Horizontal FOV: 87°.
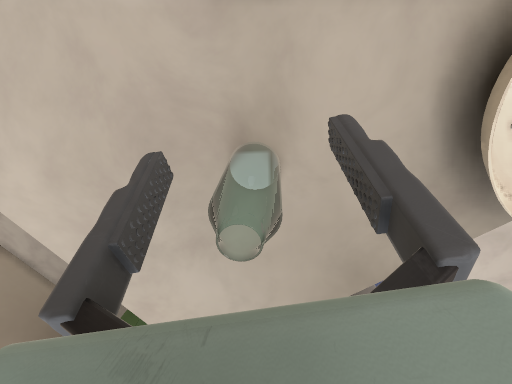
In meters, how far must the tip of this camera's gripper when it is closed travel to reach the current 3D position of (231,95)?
0.197

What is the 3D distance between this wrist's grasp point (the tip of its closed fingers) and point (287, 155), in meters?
0.208

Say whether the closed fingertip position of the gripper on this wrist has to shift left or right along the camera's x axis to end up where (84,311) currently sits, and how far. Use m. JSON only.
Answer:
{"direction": "left", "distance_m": 0.039}

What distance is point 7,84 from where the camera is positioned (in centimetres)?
31.9

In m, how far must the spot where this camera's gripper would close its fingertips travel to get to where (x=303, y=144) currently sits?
0.207

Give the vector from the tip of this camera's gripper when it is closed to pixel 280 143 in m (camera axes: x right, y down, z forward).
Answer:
(0.035, -0.038, 0.196)

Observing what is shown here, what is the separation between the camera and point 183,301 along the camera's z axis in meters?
0.462

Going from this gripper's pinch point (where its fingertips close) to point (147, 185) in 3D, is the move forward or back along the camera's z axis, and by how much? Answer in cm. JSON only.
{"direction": "back", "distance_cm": 2.2}

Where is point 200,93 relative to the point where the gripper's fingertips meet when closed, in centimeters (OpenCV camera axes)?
(-5.9, -9.2, 17.6)

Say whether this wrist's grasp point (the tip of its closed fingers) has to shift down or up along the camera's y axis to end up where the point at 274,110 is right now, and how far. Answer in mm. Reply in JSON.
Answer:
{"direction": "up", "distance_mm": 73}

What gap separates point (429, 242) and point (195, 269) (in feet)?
1.332

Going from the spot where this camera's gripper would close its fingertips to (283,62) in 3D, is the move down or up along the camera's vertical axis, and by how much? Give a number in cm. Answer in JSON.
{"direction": "up", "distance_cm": 11.8}

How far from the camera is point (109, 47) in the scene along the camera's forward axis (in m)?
0.294

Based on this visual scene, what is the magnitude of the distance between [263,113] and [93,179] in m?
0.249

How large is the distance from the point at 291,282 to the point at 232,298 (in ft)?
0.344

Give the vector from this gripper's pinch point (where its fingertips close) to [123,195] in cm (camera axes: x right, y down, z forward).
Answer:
(-4.7, 2.3, -2.9)

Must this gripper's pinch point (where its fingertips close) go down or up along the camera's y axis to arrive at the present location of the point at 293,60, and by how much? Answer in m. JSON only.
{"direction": "up", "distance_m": 0.119}

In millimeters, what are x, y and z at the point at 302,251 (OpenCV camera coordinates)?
(69, 88, 398)

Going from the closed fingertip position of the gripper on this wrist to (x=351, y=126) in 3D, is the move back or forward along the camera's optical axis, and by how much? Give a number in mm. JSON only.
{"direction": "back", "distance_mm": 21}

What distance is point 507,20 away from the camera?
0.260m
